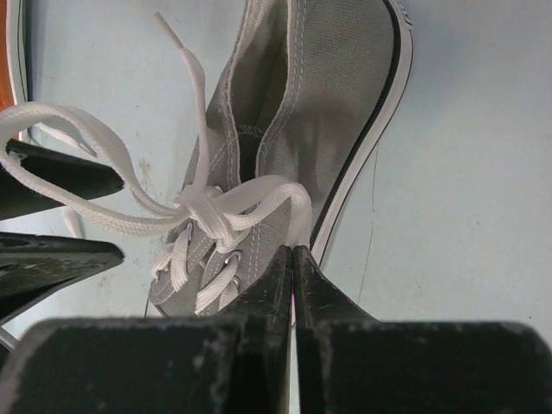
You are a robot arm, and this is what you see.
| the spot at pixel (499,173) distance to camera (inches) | 6.1 |
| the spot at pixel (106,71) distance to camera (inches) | 10.5 |
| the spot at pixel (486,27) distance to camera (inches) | 5.8 |
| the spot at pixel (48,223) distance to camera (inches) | 13.8 |
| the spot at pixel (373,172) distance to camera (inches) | 7.3 |
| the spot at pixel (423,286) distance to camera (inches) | 7.2 |
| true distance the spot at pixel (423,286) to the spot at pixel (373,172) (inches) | 2.5 |
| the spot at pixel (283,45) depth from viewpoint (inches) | 5.5 |
